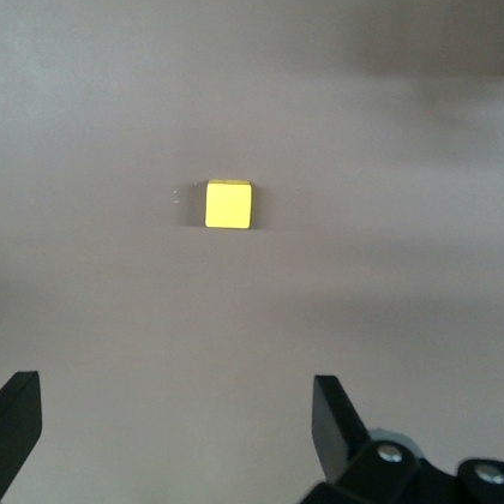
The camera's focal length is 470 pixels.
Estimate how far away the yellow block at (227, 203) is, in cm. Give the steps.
Actual span: about 5.1 cm
Edge pixels: (227, 226), (229, 180)
Span in the image = sqrt((229 - 227)^2 + (226 - 180)^2) = 46 px
Distance from the camera = focal length * actual span / span in the image = 470 * 5.1 / 46 = 52.1 cm
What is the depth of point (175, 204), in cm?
57.7
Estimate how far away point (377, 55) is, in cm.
53.8
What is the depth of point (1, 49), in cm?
54.8
